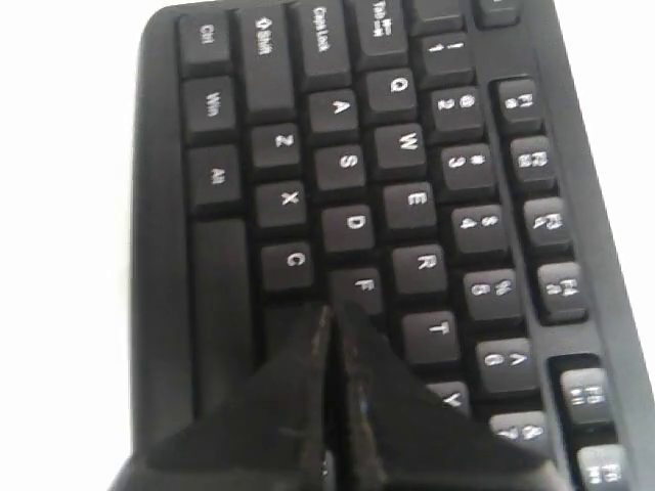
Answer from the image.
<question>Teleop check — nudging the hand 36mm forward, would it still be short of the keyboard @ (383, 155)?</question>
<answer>yes</answer>
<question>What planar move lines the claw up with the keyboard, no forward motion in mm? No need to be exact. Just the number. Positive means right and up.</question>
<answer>(16, 40)</answer>
